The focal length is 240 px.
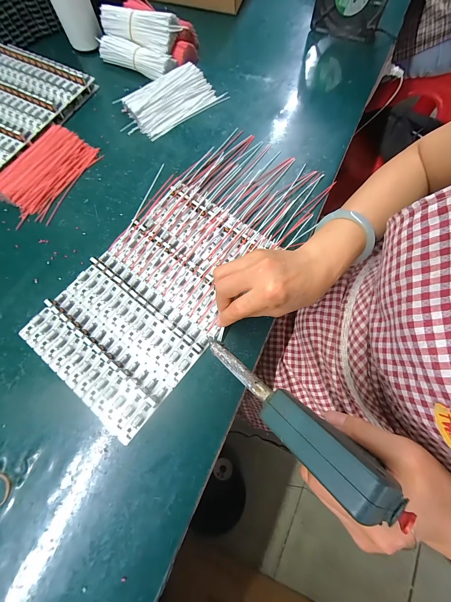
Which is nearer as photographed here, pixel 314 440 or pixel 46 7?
pixel 314 440

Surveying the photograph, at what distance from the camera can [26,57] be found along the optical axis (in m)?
0.42

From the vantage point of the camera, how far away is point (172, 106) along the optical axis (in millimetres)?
402

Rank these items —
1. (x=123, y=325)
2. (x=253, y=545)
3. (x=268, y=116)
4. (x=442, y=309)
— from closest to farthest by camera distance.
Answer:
(x=442, y=309) < (x=123, y=325) < (x=268, y=116) < (x=253, y=545)

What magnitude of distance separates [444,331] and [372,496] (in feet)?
0.38

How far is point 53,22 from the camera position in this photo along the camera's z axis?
0.45 m

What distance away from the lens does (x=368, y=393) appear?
28.6 cm

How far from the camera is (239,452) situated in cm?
77.6

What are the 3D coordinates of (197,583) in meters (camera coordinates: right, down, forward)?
(-0.073, 0.729, 0.616)

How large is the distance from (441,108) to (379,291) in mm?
1217

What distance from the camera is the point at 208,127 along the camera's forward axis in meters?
0.40

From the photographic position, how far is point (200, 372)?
0.28 meters

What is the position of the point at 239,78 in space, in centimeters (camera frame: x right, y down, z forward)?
(2.6, -40.3, 43.2)

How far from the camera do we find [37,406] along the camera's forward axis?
0.27 metres

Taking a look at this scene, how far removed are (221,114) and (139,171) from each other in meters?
0.18

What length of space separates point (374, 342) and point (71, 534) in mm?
350

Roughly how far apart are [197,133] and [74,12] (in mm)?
346

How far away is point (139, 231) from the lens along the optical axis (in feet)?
1.08

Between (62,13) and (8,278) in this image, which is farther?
(62,13)

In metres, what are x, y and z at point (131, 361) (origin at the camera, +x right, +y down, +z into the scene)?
(-0.111, 0.071, 0.281)

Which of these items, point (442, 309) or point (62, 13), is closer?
point (442, 309)

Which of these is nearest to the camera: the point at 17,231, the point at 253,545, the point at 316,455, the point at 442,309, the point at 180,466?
the point at 316,455

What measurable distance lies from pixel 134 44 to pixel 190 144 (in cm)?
22.6
